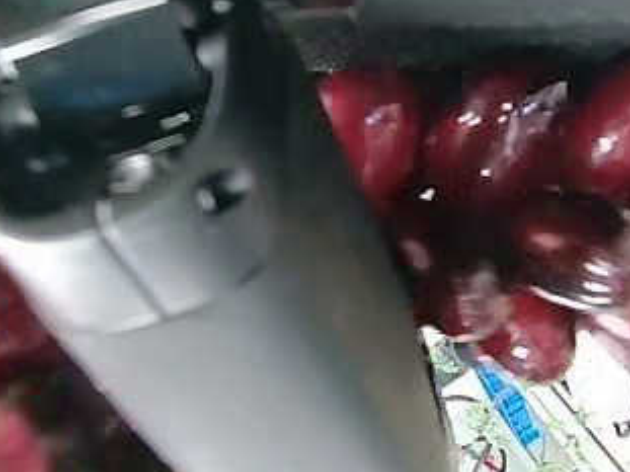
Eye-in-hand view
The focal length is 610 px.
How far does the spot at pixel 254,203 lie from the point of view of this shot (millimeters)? Roughly 54 mm.
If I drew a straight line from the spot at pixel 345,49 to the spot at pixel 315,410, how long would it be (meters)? Roughly 0.047 m.
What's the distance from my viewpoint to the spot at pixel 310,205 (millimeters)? Roughly 58 mm.
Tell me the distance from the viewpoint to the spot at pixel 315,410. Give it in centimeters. Roughly 6.4 cm.
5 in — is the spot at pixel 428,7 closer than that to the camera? Yep.
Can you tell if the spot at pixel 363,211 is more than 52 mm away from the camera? Yep.
